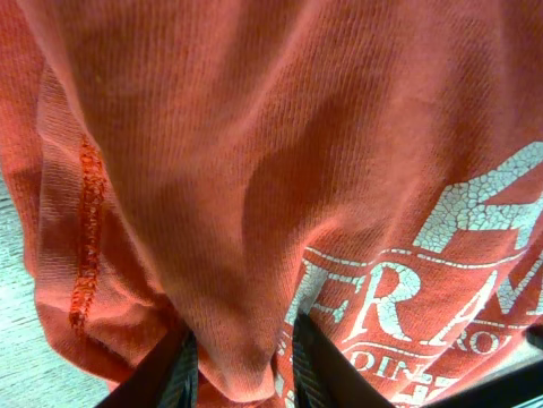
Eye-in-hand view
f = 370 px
How far back from the lens is the spot at (x=260, y=75)? 2.5 in
distance camera the spot at (x=182, y=348) 2.9 in
Quick one: depth of the spot at (x=466, y=120)? 2.9 in
